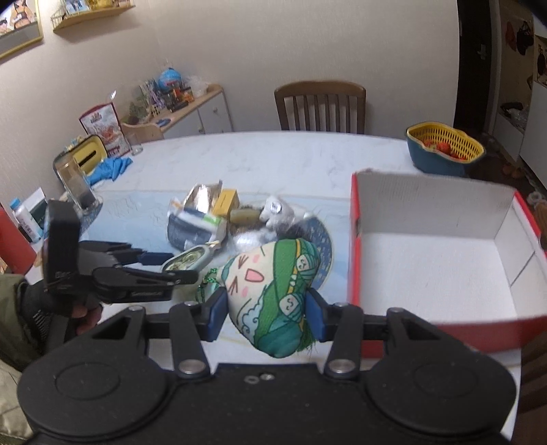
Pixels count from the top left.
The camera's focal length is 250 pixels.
Operator: The open red box at pixel column 441, row 274 or point column 170, row 242: which one is nearer the camera? Use a full sentence.
Robot: Comparing the open red box at pixel column 441, row 274 and point column 170, row 242, the smaller distance from the camera belongs to the open red box at pixel column 441, row 274.
Operator: Point column 352, row 167 or point column 437, row 376: which one is nearer the camera? Use a full sentence.
Robot: Comparing point column 352, row 167 and point column 437, row 376, the smaller distance from the camera belongs to point column 437, row 376.
Operator: Point column 291, row 124 or point column 435, row 261: which one is nearer the camera? Use a full sentence.
Robot: Comparing point column 291, row 124 and point column 435, row 261, the smaller distance from the camera belongs to point column 435, row 261.
Operator: Could you tell me how far apart the open red box at pixel column 441, row 274 and point column 418, row 52 really are? Use a full sentence.
Robot: As the crow flies, the open red box at pixel column 441, row 274 to point column 418, row 52 is 118.2 centimetres.
Operator: What's the range from the camera to point column 433, row 90? Use a full sentence.
Robot: The camera sees point column 433, row 90 at a depth of 94.4 centimetres.
